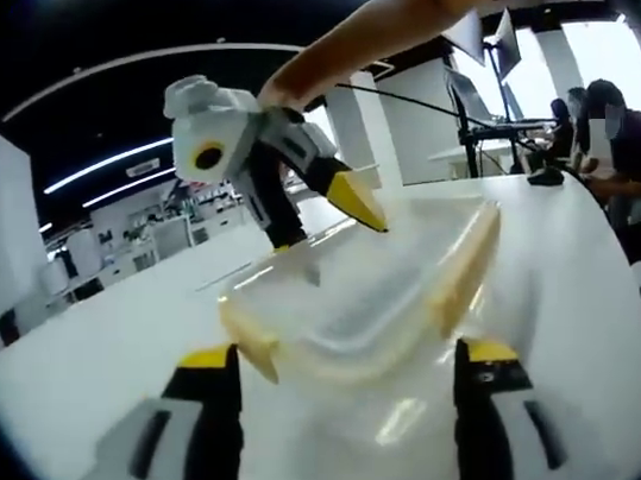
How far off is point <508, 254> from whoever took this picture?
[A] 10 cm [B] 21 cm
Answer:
[B] 21 cm
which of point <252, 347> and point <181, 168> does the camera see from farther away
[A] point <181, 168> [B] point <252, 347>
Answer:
[A] point <181, 168>
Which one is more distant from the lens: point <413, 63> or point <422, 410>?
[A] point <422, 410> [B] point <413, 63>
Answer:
[B] point <413, 63>
